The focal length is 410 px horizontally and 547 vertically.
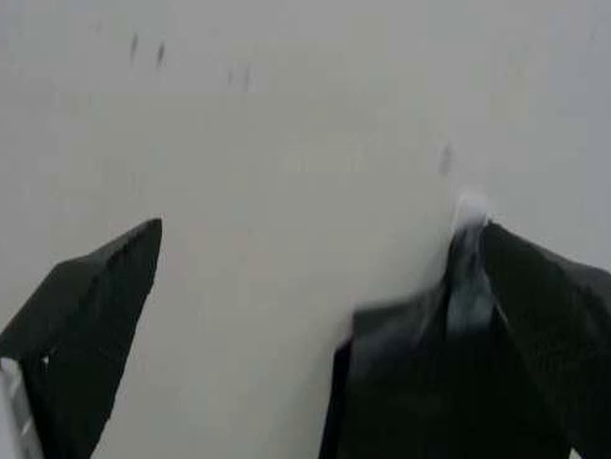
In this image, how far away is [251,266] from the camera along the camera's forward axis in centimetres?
49.5

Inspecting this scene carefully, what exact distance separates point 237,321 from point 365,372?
6.35 inches

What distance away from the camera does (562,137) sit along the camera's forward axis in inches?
22.73

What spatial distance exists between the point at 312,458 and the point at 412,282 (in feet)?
0.703

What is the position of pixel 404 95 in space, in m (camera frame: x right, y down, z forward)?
(0.129, -0.131, 0.531)

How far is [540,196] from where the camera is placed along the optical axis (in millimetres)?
572

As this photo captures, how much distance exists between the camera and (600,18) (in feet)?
1.916

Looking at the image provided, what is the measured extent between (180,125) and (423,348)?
0.361m

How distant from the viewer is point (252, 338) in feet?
1.629

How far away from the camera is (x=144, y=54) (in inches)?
18.26

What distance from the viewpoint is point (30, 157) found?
441 mm

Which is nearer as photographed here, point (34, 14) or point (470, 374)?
point (34, 14)

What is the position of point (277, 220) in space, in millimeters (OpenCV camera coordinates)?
(-35, -8, 500)

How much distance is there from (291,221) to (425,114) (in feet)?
0.682

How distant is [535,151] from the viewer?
570 millimetres

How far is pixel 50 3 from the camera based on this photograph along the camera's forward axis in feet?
1.446

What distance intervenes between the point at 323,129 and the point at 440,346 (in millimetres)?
252

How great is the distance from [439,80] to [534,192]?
7.10 inches

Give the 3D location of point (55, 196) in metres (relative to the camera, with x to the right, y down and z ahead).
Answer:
(-0.288, -0.029, 0.447)
